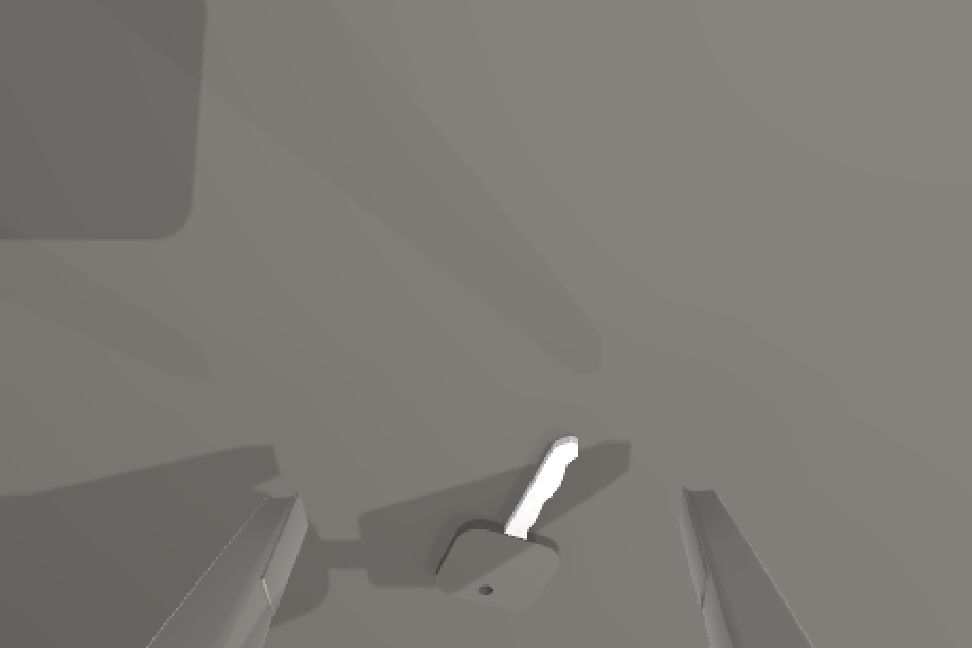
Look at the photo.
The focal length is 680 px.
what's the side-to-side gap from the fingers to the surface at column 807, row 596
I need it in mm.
82 millimeters right
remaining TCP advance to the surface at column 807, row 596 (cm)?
2.3 centimeters
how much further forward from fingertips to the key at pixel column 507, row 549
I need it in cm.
1.9 centimeters
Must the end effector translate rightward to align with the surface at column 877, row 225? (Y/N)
Y
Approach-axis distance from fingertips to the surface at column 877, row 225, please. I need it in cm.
1.9 centimeters
